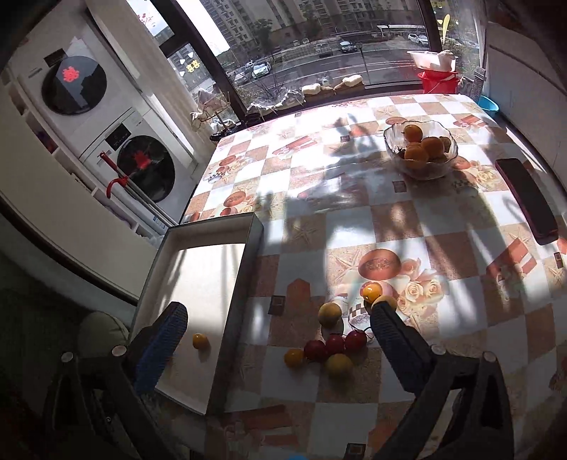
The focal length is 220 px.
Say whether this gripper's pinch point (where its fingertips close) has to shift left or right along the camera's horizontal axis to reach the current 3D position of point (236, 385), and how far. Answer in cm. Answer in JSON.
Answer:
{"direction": "left", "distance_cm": 5.2}

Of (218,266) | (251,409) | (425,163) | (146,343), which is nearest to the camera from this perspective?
(146,343)

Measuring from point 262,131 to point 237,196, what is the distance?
25.9 cm

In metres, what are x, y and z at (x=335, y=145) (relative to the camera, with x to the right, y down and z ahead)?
(0.115, -0.192, 0.394)

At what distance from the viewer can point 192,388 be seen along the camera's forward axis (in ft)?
0.759

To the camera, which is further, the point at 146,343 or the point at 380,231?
the point at 380,231

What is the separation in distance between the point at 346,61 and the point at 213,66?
2517mm

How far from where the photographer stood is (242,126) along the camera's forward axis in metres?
1.529

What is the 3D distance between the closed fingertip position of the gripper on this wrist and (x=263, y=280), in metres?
0.165

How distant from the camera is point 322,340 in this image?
0.219 metres

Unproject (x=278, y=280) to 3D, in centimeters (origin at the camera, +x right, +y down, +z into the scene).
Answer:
(0.1, 5.1, 28.3)

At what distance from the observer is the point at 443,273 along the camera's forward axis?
7.71 inches

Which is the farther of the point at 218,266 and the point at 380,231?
the point at 218,266

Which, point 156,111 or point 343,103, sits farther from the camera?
point 156,111

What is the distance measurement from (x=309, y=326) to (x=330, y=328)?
24mm

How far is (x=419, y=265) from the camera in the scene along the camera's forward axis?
21.5 cm

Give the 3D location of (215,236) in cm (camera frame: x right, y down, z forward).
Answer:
(-11.2, -0.9, 37.7)

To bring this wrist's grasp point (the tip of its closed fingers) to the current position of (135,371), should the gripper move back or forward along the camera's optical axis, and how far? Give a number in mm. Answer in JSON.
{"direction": "back", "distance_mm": 76}

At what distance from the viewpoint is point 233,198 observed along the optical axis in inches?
16.80

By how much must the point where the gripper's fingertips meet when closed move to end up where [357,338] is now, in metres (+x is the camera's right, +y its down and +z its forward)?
(0.077, 0.059, 0.061)

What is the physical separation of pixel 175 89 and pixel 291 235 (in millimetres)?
1637

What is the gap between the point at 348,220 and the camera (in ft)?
0.948

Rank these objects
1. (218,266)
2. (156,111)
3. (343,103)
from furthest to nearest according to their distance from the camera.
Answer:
(156,111) > (343,103) > (218,266)

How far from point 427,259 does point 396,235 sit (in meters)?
0.053

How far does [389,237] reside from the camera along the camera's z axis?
0.251 metres

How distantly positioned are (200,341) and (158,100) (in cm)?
176.9

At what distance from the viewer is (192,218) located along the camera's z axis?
0.448 m
